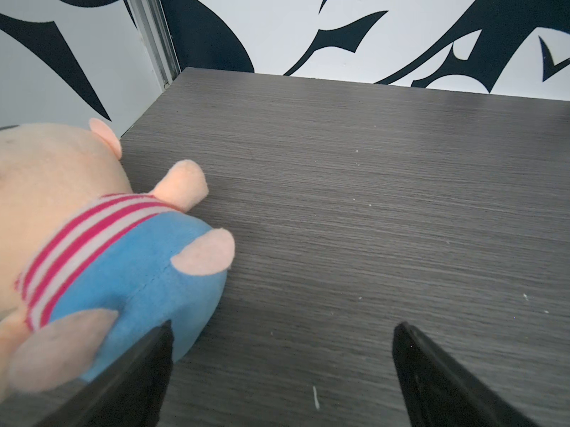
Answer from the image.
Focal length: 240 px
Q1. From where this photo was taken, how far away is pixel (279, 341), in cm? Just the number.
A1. 15.3

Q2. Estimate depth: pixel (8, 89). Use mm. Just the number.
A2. 220

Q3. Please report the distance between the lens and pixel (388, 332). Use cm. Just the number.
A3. 15.8

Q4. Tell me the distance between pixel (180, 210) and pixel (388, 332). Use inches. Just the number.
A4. 5.9

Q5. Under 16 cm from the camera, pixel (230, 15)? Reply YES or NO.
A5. NO.

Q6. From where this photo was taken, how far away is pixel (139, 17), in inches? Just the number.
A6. 13.5

